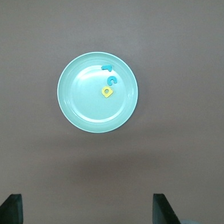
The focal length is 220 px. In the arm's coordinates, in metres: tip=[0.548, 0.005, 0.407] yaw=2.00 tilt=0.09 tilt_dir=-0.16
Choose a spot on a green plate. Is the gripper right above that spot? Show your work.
Green plate: pixel (75, 104)
Where the gripper would land: (106, 113)
Error right in the picture ≈ -0.078 m
Error up in the picture ≈ 0.026 m
Picture right, in the arm's axes = (cos(yaw), sin(yaw)) = (cos(2.00), sin(2.00)) = (-0.416, 0.909)
Picture up, in the arm's axes = (-sin(yaw), cos(yaw)) = (-0.909, -0.416)
Move = error right * picture right + error up * picture up = -0.078 * (-0.416, 0.909) + 0.026 * (-0.909, -0.416) = (0.009, -0.082) m
New position = tip + move = (0.548, 0.005) + (0.009, -0.082) = (0.557, -0.077) m
Distance to move = sqrt(0.009^2 + (-0.082)^2) = 0.082 m
Lined up (within 0.02 m)? 0.082 >= 0.02, so no
